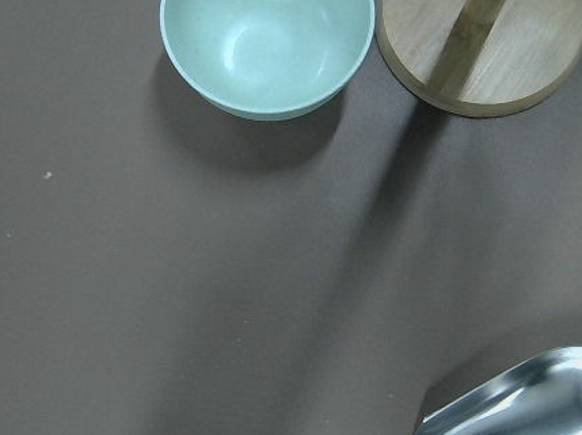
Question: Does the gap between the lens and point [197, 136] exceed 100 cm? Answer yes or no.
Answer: no

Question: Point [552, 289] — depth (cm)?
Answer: 41.4 cm

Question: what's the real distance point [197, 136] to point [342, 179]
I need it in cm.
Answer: 10.6 cm

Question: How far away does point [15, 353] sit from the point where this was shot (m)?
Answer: 0.409 m

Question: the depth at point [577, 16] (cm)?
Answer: 44.8 cm

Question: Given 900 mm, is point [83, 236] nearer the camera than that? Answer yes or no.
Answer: yes

